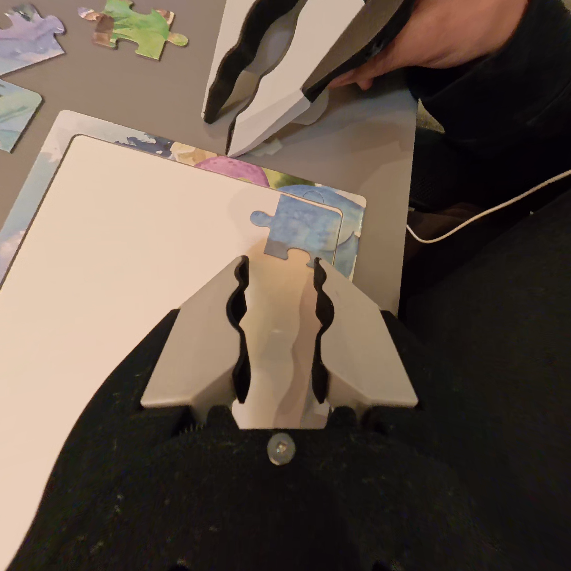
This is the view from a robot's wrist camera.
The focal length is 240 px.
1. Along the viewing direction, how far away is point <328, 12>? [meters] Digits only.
0.112
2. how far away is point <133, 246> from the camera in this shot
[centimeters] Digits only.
15.1
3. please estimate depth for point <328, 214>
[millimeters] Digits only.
172
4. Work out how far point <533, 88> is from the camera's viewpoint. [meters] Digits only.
0.165
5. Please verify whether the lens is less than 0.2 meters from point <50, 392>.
Yep.
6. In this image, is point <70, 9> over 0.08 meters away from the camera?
Yep.
